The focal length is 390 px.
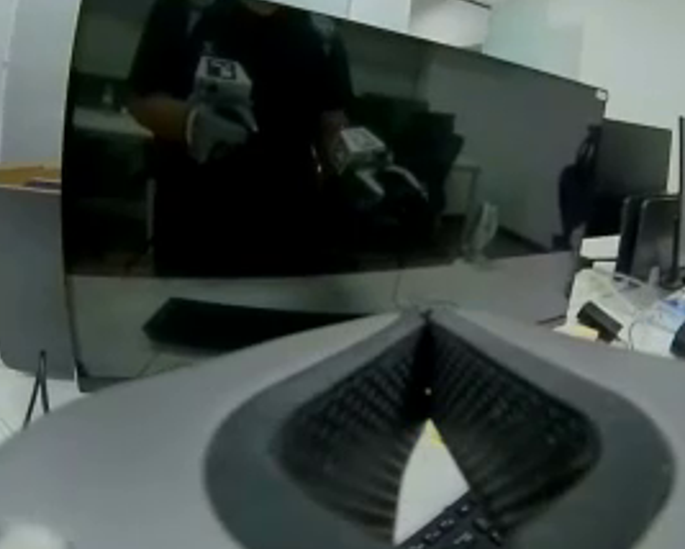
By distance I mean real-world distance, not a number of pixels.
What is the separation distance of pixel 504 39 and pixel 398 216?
3238 mm

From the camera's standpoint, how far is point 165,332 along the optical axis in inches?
14.08

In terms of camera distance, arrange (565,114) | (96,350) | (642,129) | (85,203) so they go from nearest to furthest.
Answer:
(85,203), (96,350), (565,114), (642,129)

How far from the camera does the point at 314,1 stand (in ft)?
7.566

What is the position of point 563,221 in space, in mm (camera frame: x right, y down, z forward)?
(299, -56, 478)

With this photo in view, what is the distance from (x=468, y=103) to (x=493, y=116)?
0.130 feet

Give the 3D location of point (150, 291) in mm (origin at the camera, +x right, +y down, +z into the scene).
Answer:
(-164, 21, 337)

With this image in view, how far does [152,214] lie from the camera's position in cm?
30.9

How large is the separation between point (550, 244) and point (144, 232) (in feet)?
1.551

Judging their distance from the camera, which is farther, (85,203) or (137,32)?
(85,203)

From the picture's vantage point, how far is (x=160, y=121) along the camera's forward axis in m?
0.279

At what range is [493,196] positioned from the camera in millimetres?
416

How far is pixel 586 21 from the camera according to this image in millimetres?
2185

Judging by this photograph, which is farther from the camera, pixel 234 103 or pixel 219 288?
pixel 219 288

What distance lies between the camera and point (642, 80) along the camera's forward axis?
74.72 inches

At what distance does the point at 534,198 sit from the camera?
1.446ft

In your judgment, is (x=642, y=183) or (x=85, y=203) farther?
(x=642, y=183)

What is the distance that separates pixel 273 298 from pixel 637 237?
0.915m

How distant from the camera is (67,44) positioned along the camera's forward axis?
199.4 centimetres

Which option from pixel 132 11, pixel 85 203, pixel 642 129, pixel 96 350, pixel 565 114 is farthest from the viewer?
pixel 642 129

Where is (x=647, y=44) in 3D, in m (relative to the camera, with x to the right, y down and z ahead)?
(2.089, -1.415, 1.784)

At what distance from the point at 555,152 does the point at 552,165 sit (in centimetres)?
1.7

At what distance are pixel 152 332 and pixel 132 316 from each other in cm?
2.3
